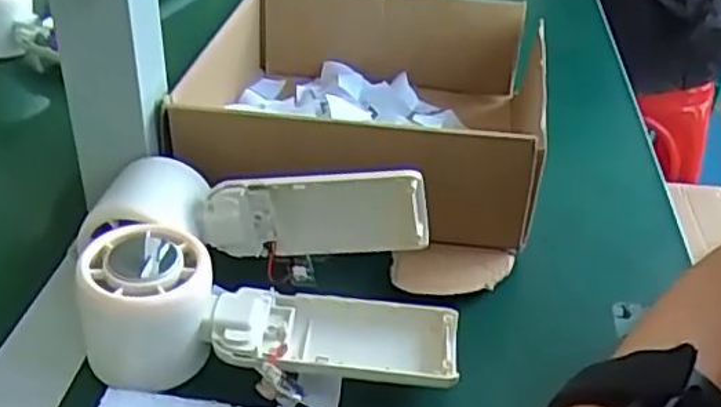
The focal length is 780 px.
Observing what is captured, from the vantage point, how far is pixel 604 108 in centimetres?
59.7

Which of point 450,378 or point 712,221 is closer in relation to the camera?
point 450,378

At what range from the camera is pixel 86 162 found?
0.422 m

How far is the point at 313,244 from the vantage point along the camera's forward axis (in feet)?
1.293

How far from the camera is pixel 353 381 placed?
0.339 m

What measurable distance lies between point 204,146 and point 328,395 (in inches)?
6.12

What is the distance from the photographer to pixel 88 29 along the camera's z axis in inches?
14.89

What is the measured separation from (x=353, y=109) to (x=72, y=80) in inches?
7.80

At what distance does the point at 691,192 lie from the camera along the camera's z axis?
124.9 cm

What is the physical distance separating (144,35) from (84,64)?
3.3 centimetres

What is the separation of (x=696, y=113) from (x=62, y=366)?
51.36 inches

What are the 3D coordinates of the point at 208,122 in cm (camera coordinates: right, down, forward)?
(-7.9, -4.3, 41.0)

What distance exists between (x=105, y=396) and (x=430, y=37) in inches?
14.89

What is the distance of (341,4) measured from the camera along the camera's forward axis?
0.579m

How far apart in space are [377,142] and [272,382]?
0.149 m

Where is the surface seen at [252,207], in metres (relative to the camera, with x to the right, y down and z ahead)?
(-0.054, 0.002, 0.390)

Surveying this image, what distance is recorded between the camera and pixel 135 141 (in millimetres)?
410

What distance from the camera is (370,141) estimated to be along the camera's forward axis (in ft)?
1.330

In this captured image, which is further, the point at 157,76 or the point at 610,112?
the point at 610,112

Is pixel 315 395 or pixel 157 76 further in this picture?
pixel 157 76

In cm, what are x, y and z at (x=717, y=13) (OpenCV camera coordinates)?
(55.5, -29.6, 122.4)

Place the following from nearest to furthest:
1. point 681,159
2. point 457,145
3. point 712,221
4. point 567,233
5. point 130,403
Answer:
point 130,403
point 457,145
point 567,233
point 712,221
point 681,159

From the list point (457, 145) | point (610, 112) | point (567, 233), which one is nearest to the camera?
point (457, 145)
